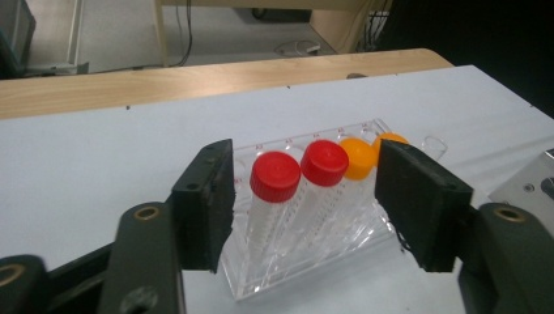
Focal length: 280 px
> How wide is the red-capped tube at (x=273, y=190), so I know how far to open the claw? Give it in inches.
about 0.8in
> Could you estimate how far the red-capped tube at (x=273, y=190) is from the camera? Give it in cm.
about 11.5cm
